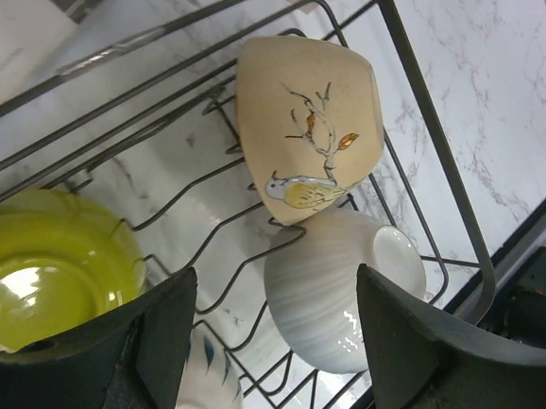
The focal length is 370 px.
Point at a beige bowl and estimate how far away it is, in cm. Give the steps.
Location: (308, 109)
Endpoints: (298, 37), (322, 207)
Size in pixels = sqrt((322 - 298)**2 + (207 - 37)**2) = 172 px
Physical size ~ 9.1 cm
Distance from the camera = focal length * physical size / size in pixels = 370 * 9.1 / 172 = 19.6 cm
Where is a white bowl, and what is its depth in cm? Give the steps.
Location: (310, 274)
Endpoints: (290, 347), (384, 226)
Size in pixels = sqrt((384 - 290)**2 + (347 - 226)**2) = 153 px
Physical size ~ 9.5 cm
Distance from the camera = focal length * physical size / size in pixels = 370 * 9.5 / 153 = 23.0 cm
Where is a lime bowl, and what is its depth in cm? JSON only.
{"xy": [57, 260], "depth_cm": 17.9}
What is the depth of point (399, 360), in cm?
9.6
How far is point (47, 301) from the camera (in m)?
0.180
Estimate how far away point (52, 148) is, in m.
0.234
